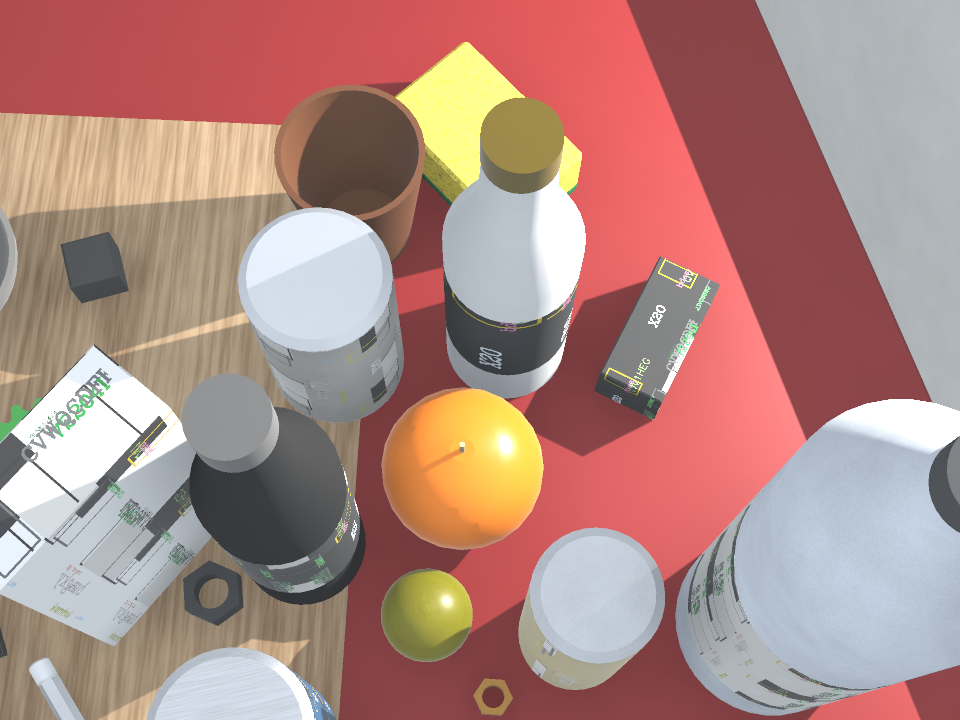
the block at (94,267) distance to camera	0.70m
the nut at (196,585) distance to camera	0.66m
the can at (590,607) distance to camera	0.54m
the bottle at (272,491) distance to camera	0.51m
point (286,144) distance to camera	0.65m
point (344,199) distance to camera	0.73m
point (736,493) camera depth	0.69m
